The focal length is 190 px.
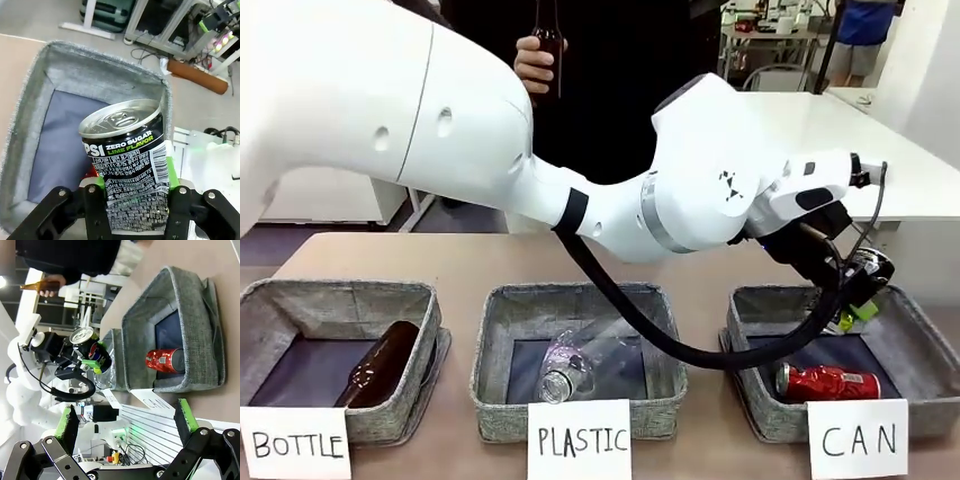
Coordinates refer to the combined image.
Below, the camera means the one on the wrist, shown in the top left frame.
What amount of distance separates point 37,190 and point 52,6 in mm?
1435

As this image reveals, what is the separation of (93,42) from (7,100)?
0.971m

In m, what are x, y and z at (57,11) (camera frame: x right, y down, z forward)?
(-0.478, -0.824, 1.220)

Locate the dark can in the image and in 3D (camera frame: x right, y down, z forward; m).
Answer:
(127, 160), at (0.004, 0.022, 0.101)

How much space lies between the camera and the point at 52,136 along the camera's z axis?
311 millimetres

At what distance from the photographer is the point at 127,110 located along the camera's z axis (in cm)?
11.3

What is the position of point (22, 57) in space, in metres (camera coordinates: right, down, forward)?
(-0.232, -0.151, 0.392)

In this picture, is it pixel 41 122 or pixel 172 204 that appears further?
pixel 41 122

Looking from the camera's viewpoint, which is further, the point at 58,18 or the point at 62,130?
the point at 58,18

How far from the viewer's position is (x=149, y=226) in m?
0.103

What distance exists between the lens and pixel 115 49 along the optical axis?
120.5 centimetres

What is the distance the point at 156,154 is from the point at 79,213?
0.187 ft

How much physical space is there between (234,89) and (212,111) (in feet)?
1.351

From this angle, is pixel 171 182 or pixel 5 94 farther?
pixel 5 94

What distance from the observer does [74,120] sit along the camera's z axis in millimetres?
337

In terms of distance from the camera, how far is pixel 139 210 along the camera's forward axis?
10.7 centimetres

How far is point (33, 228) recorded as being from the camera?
0.073 m

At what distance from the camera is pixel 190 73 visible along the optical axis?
123.8cm
